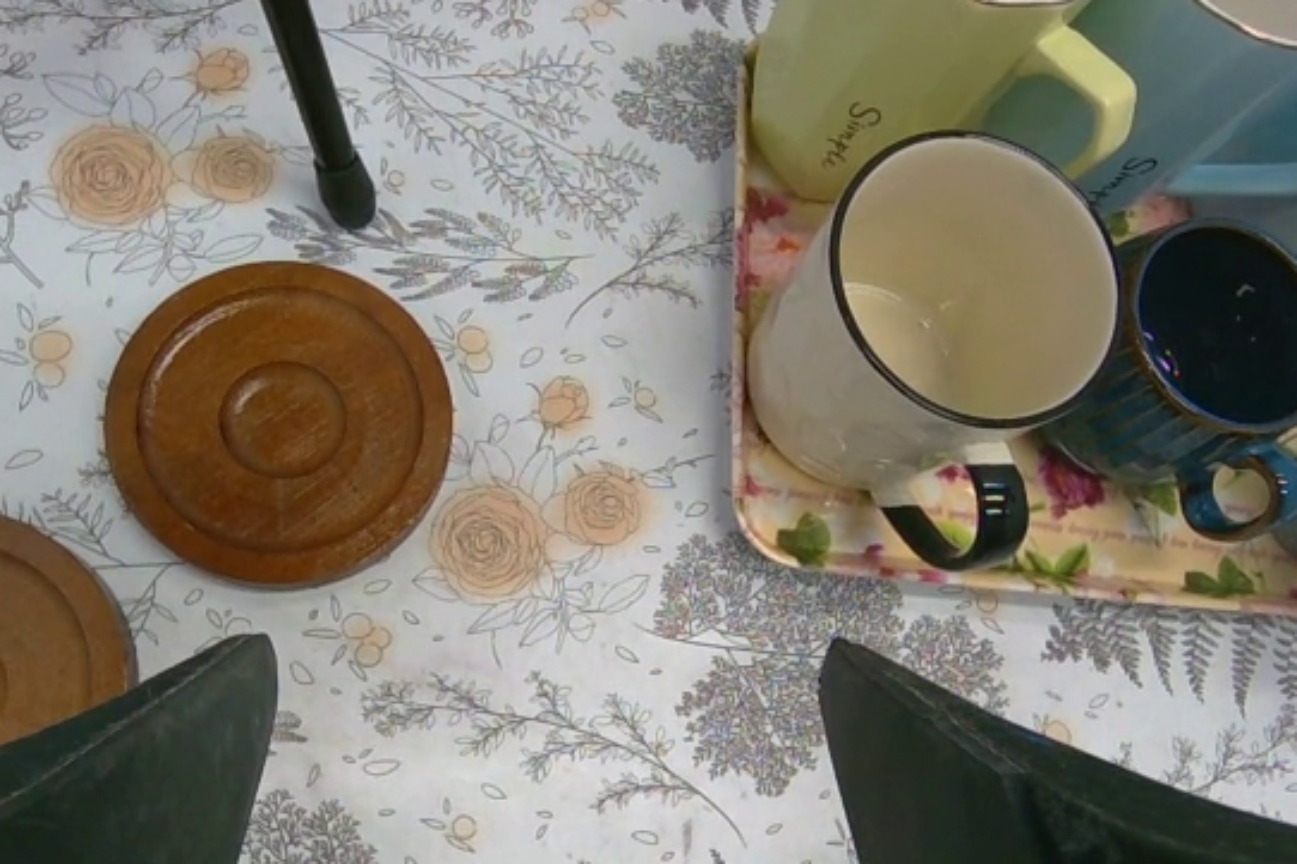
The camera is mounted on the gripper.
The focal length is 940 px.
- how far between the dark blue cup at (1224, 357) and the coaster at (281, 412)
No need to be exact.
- 33 cm.
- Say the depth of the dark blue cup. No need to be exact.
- 33 cm.
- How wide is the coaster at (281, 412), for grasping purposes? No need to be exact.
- 11 cm.
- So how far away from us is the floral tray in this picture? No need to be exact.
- 35 cm.
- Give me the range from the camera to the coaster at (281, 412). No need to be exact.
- 31 cm.
